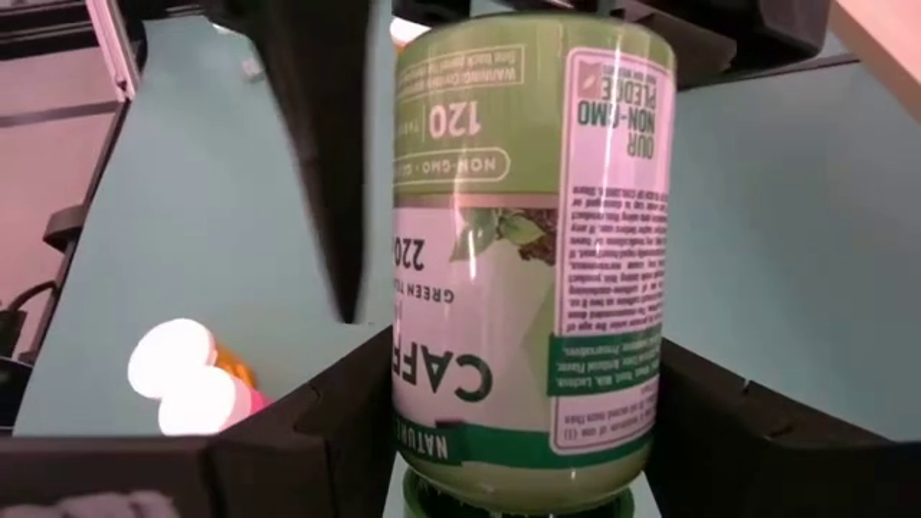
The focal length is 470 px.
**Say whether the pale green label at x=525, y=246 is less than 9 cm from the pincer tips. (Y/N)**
Y

